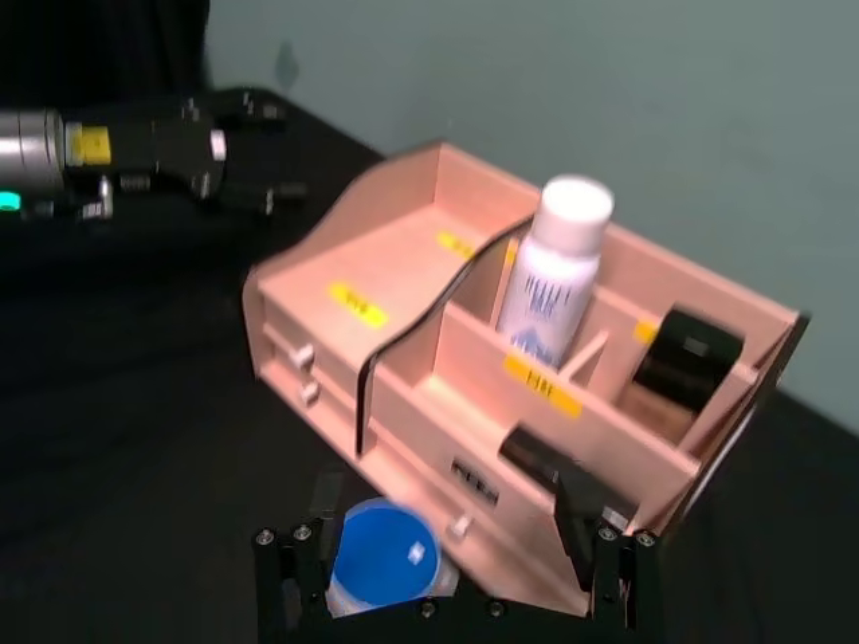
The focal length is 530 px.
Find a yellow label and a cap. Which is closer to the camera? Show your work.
Yellow label: at (526, 374), depth ≈ 29.1 cm
Cap: at (573, 211), depth ≈ 24.5 cm
Compare the depths: 24.5 < 29.1
Closer to the camera: cap
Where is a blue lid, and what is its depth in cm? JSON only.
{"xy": [385, 564], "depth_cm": 24.6}
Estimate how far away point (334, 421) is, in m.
0.360
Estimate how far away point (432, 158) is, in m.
0.412
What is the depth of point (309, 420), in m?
0.366
